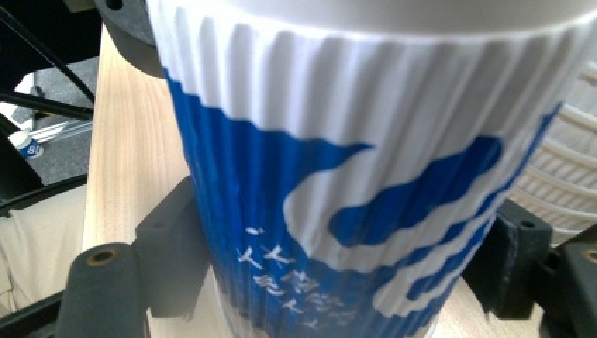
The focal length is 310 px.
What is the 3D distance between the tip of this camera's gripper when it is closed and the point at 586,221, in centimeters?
11.4

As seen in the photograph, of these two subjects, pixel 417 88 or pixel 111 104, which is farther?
pixel 111 104

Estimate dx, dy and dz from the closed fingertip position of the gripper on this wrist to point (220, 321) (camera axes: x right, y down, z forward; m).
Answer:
(-0.052, 0.079, 0.057)

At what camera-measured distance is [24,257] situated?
0.933 ft

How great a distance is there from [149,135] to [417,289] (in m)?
0.26

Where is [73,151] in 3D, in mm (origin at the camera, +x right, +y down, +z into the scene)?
(-856, -65, 1160)

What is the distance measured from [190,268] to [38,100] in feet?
4.17

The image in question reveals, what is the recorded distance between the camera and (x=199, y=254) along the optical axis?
0.08 metres

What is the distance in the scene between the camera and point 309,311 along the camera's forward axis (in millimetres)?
61

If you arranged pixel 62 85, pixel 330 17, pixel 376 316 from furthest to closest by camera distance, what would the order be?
pixel 62 85, pixel 376 316, pixel 330 17

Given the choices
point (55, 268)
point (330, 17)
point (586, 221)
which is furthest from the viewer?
point (55, 268)

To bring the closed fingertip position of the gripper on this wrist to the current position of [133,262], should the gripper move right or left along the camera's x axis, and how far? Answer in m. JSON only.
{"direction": "left", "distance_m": 0.041}

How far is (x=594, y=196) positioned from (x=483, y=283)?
0.267 feet

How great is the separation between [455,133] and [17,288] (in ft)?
1.21

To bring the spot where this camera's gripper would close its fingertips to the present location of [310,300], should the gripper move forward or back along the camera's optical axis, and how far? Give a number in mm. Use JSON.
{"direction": "back", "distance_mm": 53}

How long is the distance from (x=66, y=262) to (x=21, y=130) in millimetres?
1193

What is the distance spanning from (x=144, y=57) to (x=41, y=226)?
338mm

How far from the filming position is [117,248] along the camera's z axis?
0.06 m

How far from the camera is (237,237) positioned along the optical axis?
56 millimetres

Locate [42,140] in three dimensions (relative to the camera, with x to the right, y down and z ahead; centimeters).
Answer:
(-98.0, -10.9, 116.7)

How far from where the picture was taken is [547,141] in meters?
0.11

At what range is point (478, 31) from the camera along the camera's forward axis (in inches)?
1.31

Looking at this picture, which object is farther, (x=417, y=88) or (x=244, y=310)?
(x=244, y=310)

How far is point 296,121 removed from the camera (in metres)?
0.04

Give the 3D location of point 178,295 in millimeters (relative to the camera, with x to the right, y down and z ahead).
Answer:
(-27, 29, 69)

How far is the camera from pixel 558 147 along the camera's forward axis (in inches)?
4.31

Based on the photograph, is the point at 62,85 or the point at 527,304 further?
the point at 62,85
